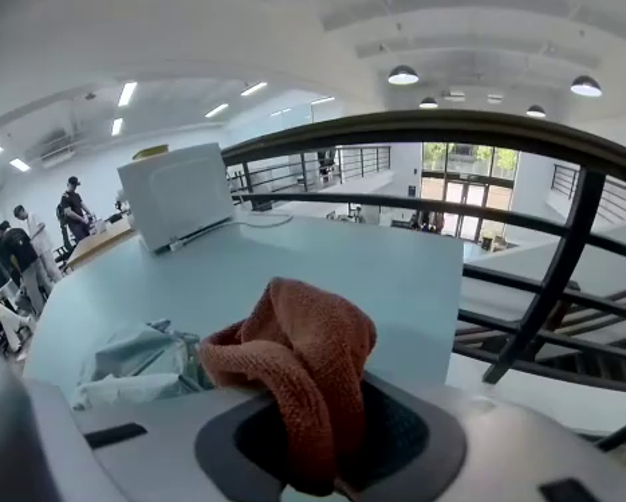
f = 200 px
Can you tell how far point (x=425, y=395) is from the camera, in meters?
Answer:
0.061 meters
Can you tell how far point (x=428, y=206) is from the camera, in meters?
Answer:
0.478 meters
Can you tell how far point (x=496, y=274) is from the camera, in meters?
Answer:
0.437 meters
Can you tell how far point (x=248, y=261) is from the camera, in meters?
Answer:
0.396 meters
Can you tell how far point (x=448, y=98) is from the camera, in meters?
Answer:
3.865 meters
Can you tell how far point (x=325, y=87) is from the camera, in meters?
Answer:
3.688 meters
